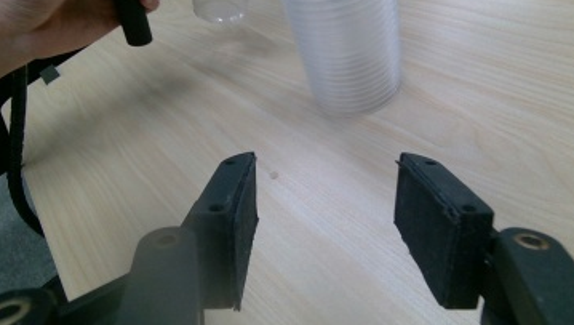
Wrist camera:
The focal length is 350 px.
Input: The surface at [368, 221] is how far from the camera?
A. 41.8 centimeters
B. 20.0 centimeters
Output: B
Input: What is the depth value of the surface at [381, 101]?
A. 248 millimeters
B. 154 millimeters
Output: A
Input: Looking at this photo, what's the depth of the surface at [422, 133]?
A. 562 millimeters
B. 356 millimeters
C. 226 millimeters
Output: C
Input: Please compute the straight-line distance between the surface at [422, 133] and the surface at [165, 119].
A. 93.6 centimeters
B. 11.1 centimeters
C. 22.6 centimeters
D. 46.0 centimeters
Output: C
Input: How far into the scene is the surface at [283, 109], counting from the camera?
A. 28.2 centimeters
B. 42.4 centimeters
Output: A
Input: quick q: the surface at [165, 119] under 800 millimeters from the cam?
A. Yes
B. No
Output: A
